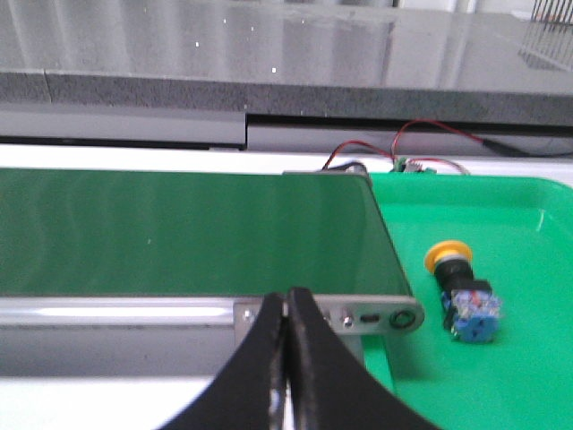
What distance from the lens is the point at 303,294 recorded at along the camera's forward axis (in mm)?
111

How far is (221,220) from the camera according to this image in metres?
0.319

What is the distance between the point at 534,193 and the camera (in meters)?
0.452

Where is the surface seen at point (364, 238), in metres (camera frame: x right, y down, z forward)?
(0.052, 0.023, 0.305)

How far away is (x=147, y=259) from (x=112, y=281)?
2.5 cm

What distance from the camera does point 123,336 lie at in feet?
0.869

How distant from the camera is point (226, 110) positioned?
0.510 m

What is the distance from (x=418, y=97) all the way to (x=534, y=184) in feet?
0.507

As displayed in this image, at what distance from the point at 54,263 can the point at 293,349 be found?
23.5cm

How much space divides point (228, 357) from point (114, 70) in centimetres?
36.8

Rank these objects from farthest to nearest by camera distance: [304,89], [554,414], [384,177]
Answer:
[304,89]
[384,177]
[554,414]

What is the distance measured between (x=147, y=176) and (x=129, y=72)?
7.78 inches

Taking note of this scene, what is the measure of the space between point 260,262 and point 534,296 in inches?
8.96

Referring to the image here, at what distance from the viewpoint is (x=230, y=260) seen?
284mm

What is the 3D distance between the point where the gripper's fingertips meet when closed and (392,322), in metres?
0.161

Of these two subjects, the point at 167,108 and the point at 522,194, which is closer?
the point at 522,194

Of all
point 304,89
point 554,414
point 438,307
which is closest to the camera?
point 554,414

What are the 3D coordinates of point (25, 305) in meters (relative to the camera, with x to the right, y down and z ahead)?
(-0.149, 0.056, 0.249)

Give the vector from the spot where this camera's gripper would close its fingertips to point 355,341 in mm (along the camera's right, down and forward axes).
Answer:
(40, 53, 157)

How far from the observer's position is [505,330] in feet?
1.058

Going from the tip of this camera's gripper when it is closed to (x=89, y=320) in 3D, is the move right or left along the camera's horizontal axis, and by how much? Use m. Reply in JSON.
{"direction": "left", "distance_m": 0.116}

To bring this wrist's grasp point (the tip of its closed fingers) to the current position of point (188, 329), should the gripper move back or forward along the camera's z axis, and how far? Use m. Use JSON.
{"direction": "forward", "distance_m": 0.147}

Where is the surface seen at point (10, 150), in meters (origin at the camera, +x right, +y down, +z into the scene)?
(-0.327, -0.064, 0.518)

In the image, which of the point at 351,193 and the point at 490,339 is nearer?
the point at 490,339

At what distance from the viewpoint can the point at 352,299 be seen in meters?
0.256

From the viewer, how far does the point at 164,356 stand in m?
0.279
